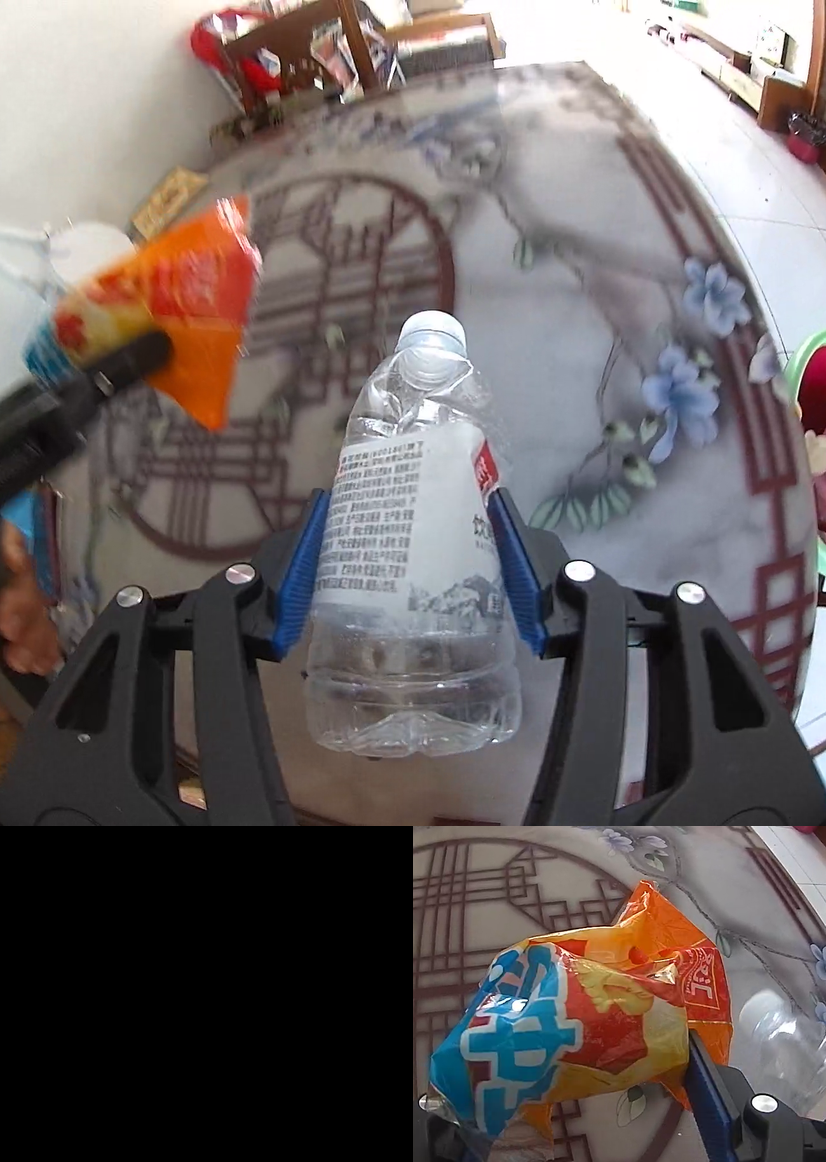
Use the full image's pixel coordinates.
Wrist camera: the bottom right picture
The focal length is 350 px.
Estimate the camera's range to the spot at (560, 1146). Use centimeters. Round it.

The camera is 23 cm from the spot at (560, 1146).

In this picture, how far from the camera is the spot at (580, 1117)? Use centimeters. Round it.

Approximately 24 cm.

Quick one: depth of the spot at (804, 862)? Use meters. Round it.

1.85 m, roughly.

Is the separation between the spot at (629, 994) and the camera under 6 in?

yes

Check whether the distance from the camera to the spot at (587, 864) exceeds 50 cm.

no

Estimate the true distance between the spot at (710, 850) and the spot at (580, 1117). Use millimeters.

The distance is about 371 mm.

